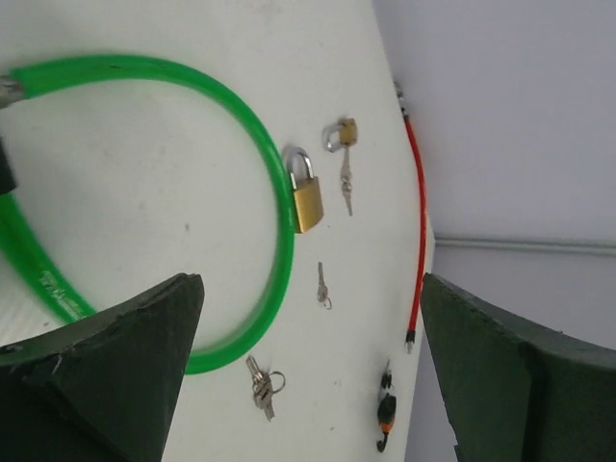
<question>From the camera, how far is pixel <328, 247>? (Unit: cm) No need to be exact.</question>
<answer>about 42 cm</answer>
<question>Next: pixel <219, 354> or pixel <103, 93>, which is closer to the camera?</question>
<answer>pixel <103, 93></answer>
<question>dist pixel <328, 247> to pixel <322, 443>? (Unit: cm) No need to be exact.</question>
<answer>about 22 cm</answer>
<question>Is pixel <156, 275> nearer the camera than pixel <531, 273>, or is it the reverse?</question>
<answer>pixel <156, 275></answer>
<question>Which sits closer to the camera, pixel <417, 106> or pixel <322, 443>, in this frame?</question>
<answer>pixel <322, 443></answer>
